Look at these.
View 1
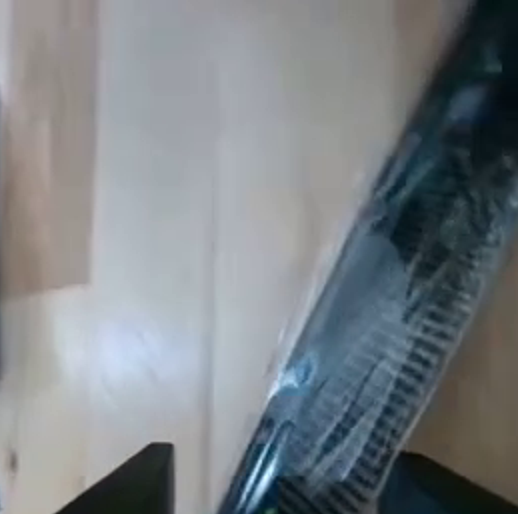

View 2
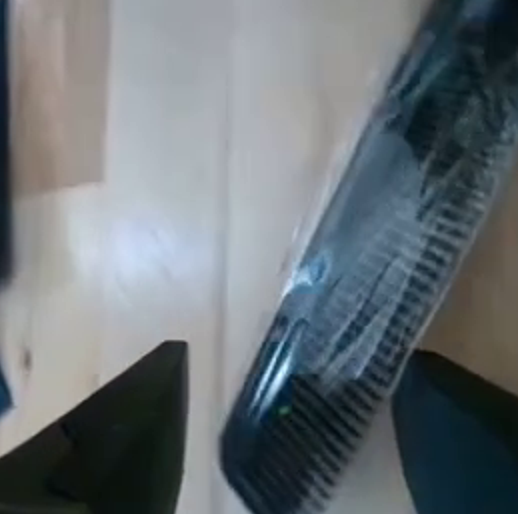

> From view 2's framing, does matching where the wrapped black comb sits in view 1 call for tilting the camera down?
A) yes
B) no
B)
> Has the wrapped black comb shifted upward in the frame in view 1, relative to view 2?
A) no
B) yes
A)
